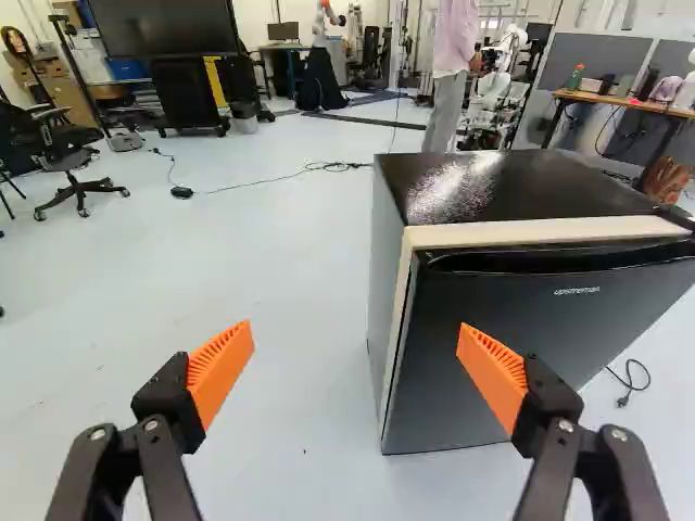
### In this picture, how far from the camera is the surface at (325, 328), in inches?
approx. 47.6 inches

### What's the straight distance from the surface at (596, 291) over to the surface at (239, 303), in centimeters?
approx. 135.0 centimeters

